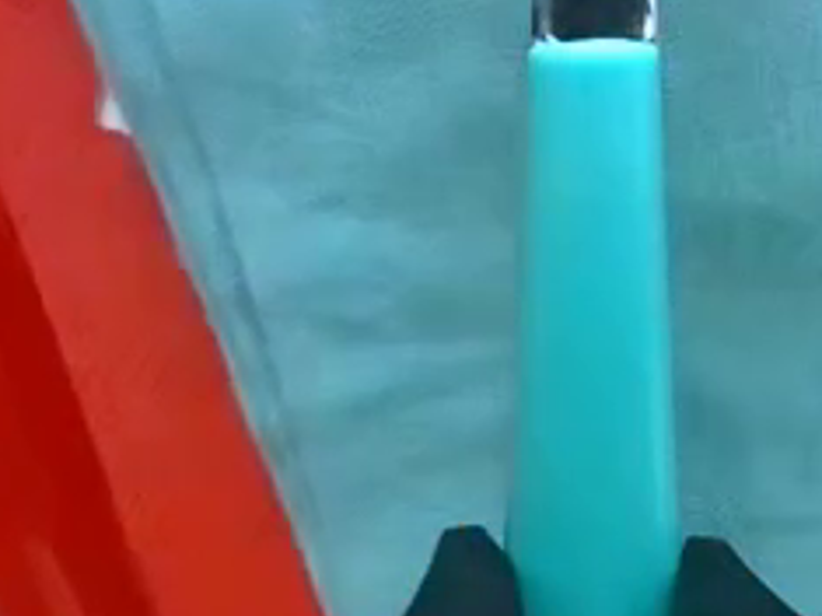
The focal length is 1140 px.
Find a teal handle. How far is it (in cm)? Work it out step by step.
Position in the image: (596, 446)
Endpoints: (508, 534), (676, 531)
Apparent size = sqrt((676 - 508)**2 + (534 - 531)**2) = 168 px
Actual size ~ 1.4 cm
Distance = focal length * actual size / apparent size = 1140 * 1.4 / 168 = 9.5 cm
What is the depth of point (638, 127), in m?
0.09
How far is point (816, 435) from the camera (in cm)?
12.4
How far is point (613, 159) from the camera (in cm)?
9.2
